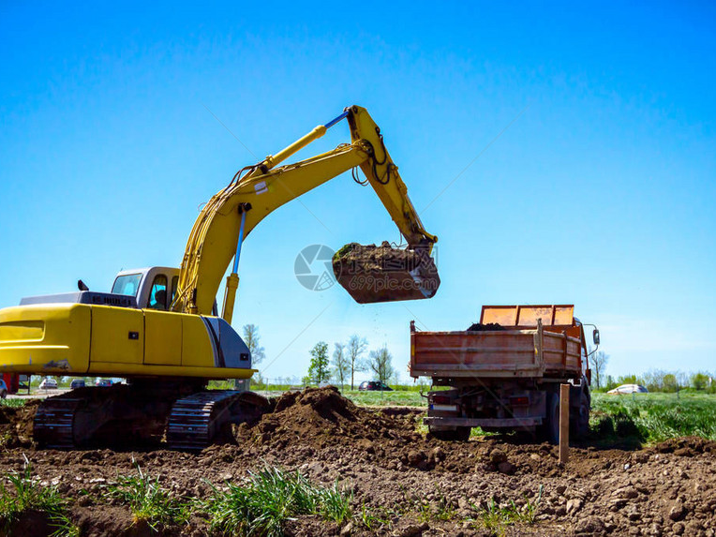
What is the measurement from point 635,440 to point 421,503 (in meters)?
8.74

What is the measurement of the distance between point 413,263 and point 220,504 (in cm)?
796

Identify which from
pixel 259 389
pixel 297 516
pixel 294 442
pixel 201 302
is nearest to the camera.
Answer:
pixel 297 516

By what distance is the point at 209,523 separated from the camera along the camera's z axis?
705cm

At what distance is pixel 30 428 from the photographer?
42.7 feet

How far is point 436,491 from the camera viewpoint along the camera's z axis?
7731mm

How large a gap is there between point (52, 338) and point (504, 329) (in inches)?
354

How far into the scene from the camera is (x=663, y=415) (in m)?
16.3

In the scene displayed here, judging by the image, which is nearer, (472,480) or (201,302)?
(472,480)

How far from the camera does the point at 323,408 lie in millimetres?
12548

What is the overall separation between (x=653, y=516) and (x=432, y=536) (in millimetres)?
2305

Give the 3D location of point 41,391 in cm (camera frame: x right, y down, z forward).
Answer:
(-2440, 947, 5188)

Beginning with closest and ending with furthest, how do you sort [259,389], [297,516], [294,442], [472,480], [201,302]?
[297,516] < [472,480] < [294,442] < [201,302] < [259,389]

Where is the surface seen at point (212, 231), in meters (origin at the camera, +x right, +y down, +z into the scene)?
(-2.77, -0.70, 12.76)

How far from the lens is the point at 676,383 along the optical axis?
6179cm

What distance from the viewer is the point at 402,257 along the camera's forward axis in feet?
46.6

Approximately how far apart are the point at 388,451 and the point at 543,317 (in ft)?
24.8

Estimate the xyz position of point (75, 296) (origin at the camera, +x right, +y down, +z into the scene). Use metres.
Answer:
(-4.62, 0.46, 11.00)

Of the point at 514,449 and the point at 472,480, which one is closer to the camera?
the point at 472,480

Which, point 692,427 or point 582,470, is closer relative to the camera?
point 582,470

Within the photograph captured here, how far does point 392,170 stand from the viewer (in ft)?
51.5

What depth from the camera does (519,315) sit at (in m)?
16.5

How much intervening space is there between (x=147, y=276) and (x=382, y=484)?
22.4ft
